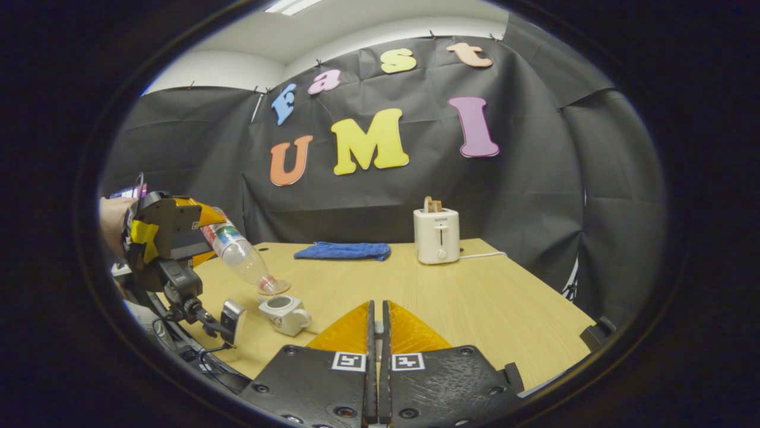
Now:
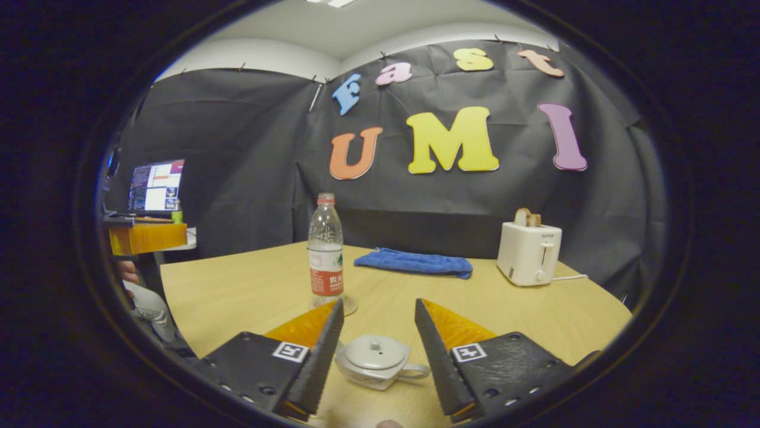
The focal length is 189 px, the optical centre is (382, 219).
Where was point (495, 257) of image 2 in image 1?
[413, 240]
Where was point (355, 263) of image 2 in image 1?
[294, 256]
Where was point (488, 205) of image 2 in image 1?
[401, 197]
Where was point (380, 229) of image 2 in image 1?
[316, 226]
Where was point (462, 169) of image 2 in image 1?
[377, 167]
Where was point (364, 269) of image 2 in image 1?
[301, 261]
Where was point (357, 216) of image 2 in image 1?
[296, 216]
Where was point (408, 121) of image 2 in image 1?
[332, 128]
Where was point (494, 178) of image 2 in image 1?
[406, 172]
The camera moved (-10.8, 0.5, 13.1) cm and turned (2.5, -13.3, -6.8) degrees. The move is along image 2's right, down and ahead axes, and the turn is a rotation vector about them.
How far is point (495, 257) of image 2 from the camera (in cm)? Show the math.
Match in image 1: (413, 240)
Lens distortion: too large to triangulate
Estimated depth ≈ 57.2 cm
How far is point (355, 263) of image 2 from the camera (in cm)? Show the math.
Match in image 1: (294, 256)
Lens distortion: too large to triangulate
Estimated depth ≈ 56.9 cm
